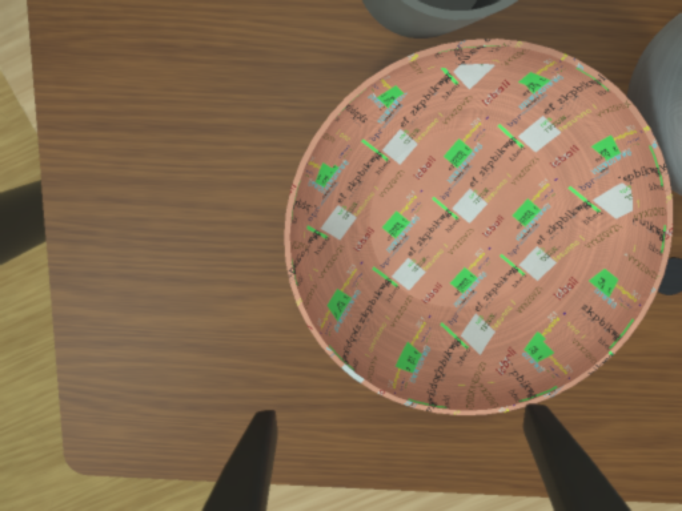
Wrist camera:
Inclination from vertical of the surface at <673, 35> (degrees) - 5°
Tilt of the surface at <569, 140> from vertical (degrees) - 52°
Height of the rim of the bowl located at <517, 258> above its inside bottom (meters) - 0.046m
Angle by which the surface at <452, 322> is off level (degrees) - 32°
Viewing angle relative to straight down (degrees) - 16°
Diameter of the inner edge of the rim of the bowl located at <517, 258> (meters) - 0.181m
